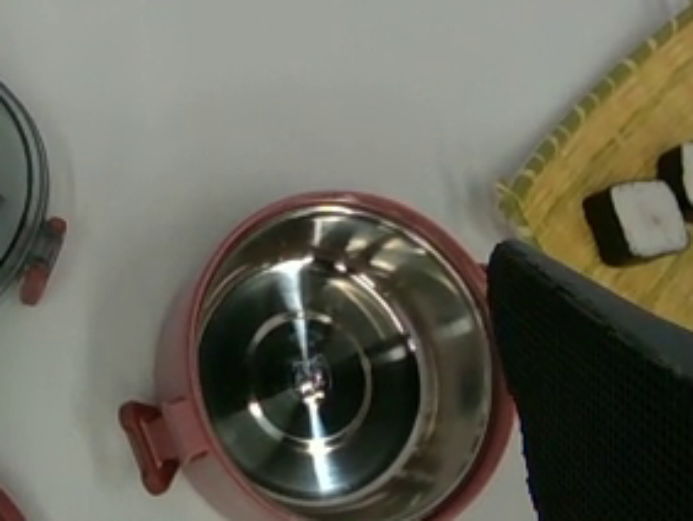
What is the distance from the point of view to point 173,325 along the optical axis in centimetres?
41.3

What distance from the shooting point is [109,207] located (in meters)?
0.445

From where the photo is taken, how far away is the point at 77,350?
1.388ft

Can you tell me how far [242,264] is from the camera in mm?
420

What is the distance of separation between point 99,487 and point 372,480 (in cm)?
11.8

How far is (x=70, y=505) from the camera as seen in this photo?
406 millimetres

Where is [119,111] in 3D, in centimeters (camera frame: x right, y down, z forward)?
(-11.2, -7.3, 46.0)

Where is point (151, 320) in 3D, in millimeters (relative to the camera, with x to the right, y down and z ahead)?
(-90, 28, 439)

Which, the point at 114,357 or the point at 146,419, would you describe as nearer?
the point at 146,419

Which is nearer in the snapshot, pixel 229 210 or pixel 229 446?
pixel 229 446

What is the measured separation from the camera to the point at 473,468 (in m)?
0.417

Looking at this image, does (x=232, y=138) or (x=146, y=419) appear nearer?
(x=146, y=419)

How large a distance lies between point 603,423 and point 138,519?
0.336 meters

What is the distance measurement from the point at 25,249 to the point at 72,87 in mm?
104

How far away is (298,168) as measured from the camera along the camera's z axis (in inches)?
19.22

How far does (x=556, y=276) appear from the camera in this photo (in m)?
0.132

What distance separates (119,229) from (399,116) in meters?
0.166

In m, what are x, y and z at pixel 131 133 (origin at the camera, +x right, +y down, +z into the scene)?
(-0.105, -0.062, 0.459)

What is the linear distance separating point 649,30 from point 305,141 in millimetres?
244

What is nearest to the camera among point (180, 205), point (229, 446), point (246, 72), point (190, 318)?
point (190, 318)

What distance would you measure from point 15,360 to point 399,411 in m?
0.172

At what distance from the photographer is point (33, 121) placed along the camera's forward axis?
0.410 metres

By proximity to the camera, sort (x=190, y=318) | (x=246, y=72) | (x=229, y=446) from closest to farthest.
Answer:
1. (x=190, y=318)
2. (x=229, y=446)
3. (x=246, y=72)
